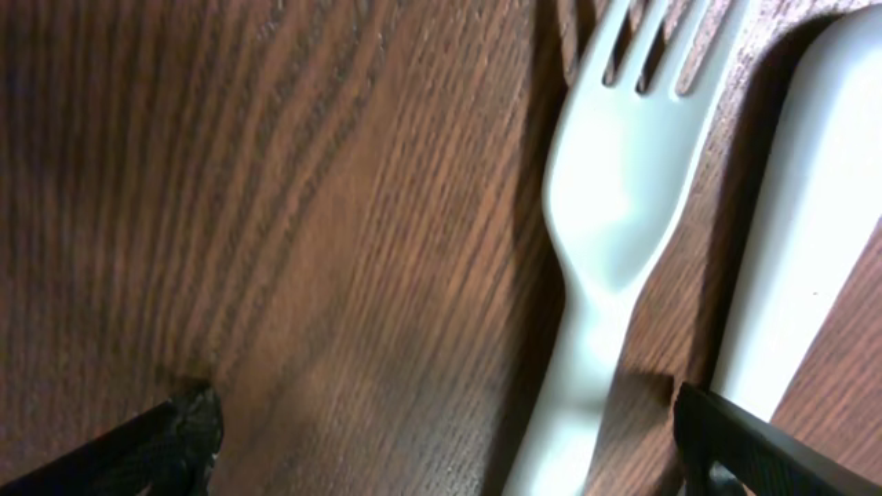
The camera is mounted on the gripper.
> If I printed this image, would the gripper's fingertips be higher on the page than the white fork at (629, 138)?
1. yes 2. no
2
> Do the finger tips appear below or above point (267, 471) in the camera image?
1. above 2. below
1
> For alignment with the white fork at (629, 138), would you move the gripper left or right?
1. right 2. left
1
